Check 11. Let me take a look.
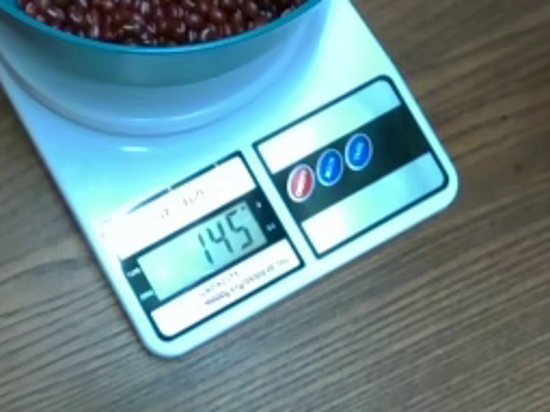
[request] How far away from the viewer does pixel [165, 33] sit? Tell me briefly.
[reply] Roughly 269 mm from the viewpoint.
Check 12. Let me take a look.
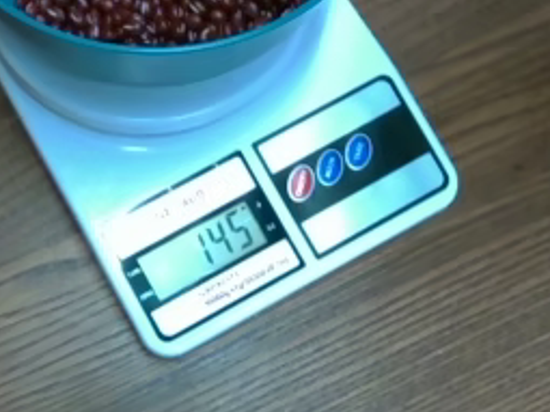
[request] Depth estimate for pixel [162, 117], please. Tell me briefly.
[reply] Maybe 285 mm.
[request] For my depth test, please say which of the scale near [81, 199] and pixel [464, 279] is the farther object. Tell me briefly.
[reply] Looks like pixel [464, 279].
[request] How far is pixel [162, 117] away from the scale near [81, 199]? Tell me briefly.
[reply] 48 mm or so.
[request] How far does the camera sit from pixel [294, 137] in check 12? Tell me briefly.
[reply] Maybe 310 mm.
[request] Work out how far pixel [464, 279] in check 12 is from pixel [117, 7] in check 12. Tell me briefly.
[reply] Roughly 187 mm.
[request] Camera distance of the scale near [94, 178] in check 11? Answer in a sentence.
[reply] That's 288 mm.
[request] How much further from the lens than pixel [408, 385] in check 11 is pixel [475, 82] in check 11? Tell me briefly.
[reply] About 48 mm further away.
